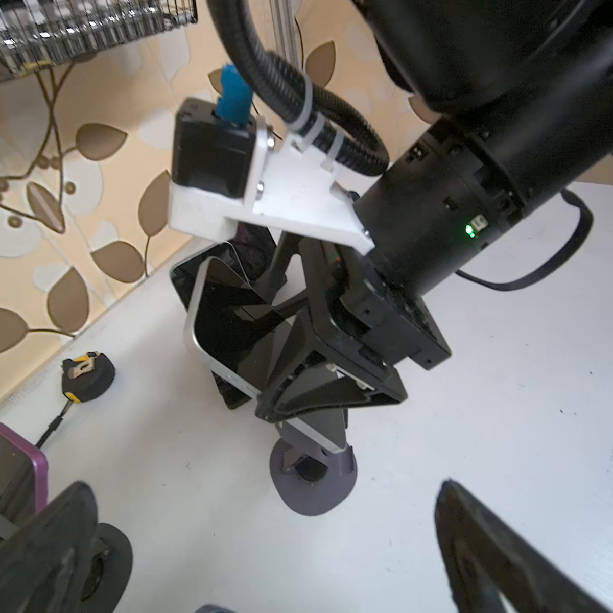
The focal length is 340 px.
Measured against the claw, the purple-edged phone at (14,458) lies left.
Along the gripper's pointing direction, the tape measure at (89,371) lies ahead of the fingertips by 311 mm.
The forward distance from the fingertips along the gripper's pointing direction to the tall phone at (238,330) is 115 mm.
The tall phone at (238,330) lies to the gripper's left.
